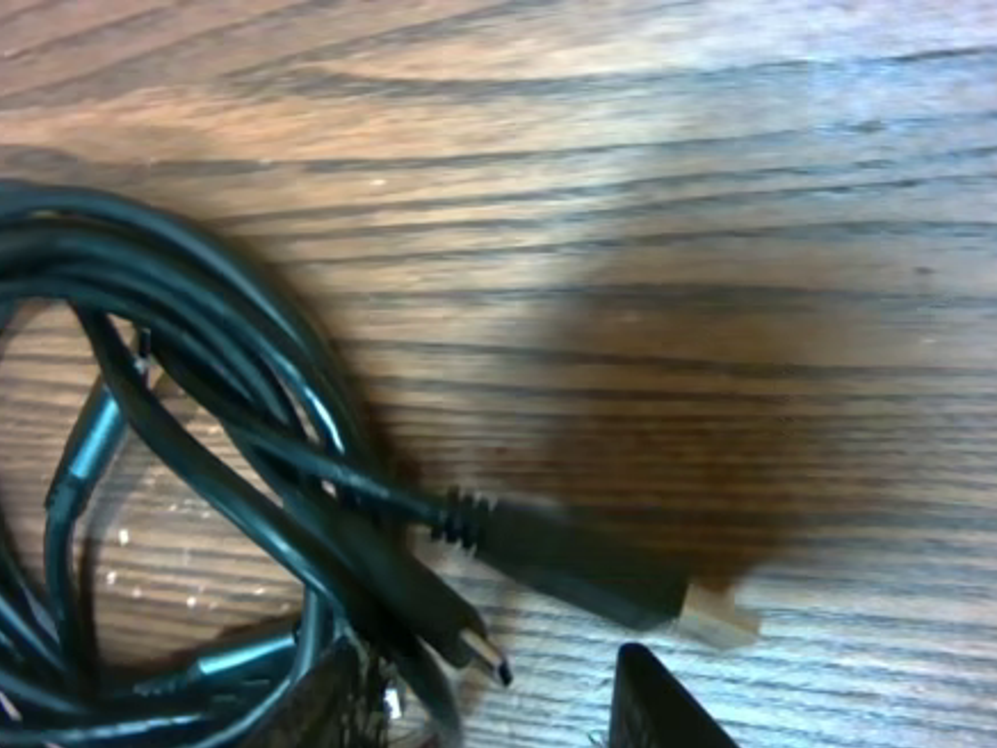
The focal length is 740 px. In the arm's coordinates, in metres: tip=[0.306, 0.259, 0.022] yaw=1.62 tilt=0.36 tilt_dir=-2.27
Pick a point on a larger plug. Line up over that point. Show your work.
Larger plug: pixel (610, 587)
Where the gripper would land: (551, 595)
Error right in the picture ≈ 0.009 m
Error up in the picture ≈ 0.004 m
Picture right, in the arm's axes = (cos(yaw), sin(yaw)) = (cos(1.62), sin(1.62)) = (-0.049, 0.999)
Picture up, in the arm's axes = (-sin(yaw), cos(yaw)) = (-0.999, -0.049)
Move = error right × picture right + error up × picture up = 0.009 × (-0.049, 0.999) + 0.004 × (-0.999, -0.049) = (-0.004, 0.009) m
Goal = tip + move = (0.306, 0.259) + (-0.004, 0.009) = (0.302, 0.268) m
Length of the move = √((-0.004)² + 0.009²) = 0.010 m
Lined up before moving (within 0.02 m)? 0.010 < 0.02, so yes
